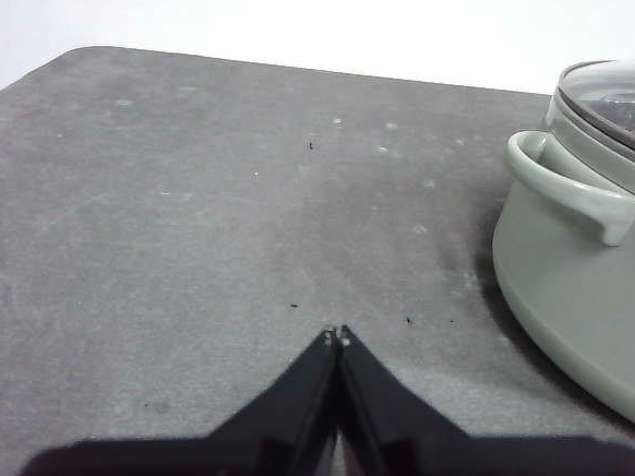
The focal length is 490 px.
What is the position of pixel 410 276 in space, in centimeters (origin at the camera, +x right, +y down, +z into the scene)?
(6.6, 2.7, 34.8)

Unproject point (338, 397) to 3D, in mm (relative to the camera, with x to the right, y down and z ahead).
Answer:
(5, 37, 113)

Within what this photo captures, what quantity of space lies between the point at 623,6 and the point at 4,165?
779 mm

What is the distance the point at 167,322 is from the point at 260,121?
0.32 metres

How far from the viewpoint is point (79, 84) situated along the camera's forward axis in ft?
1.94

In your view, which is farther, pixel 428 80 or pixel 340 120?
pixel 428 80

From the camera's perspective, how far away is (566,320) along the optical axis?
25.3 cm

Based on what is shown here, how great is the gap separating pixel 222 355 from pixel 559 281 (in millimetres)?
184

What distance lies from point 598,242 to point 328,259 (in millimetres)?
178

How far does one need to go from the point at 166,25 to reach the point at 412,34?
34.9 centimetres

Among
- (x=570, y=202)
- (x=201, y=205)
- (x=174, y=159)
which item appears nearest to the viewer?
(x=570, y=202)

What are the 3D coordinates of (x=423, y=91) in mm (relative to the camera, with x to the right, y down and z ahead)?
(152, -210, 705)

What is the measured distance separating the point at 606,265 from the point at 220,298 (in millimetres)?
213

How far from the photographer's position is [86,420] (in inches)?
9.27

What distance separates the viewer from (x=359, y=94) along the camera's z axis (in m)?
0.67

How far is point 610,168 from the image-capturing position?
0.722 ft

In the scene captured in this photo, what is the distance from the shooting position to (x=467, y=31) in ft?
2.33

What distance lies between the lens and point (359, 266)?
352mm

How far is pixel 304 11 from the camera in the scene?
699mm

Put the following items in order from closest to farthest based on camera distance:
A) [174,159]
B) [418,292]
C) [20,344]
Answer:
1. [20,344]
2. [418,292]
3. [174,159]

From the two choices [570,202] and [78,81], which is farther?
[78,81]

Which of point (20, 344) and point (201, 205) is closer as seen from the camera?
point (20, 344)

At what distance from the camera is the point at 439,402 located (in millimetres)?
261
